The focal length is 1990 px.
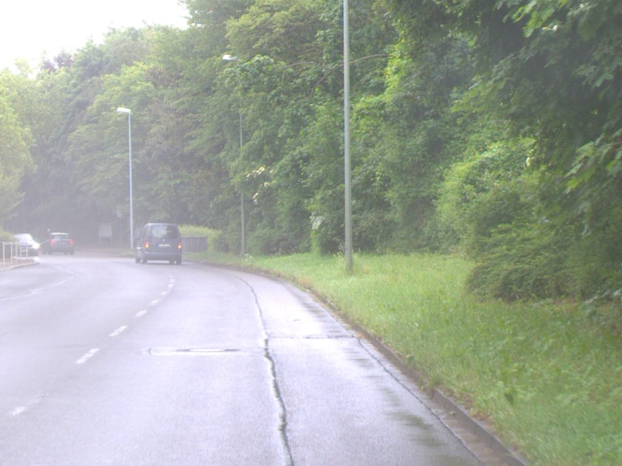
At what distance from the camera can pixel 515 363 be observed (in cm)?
1713

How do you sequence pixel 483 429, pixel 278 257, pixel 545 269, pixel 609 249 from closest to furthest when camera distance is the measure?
pixel 483 429 → pixel 609 249 → pixel 545 269 → pixel 278 257

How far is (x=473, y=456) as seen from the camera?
13037mm

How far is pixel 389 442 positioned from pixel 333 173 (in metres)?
54.1

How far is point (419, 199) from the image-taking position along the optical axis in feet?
197

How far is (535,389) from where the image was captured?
14.7 metres

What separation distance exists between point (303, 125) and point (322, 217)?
724 centimetres

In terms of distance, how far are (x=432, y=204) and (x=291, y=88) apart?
14.4m

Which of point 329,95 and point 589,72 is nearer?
point 589,72

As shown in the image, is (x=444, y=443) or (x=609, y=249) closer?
(x=444, y=443)

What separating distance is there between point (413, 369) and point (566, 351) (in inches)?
117

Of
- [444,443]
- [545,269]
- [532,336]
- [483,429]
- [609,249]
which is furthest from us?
[545,269]

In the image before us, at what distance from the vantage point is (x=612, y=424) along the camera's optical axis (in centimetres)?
1230

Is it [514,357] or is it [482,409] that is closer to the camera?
[482,409]

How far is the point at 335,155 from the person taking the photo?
3007 inches

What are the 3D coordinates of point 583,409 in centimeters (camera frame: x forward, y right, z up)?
(1303, 178, -115)

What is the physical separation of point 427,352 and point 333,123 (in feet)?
157

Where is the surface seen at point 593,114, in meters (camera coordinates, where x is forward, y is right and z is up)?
(21.00, 2.96, 1.24)

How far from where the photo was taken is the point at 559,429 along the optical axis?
40.4 feet

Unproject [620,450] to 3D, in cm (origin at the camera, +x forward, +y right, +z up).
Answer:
(1129, 175, -122)

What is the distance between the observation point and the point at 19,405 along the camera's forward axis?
16207 mm

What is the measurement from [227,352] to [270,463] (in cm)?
1050

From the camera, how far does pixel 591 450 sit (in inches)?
451
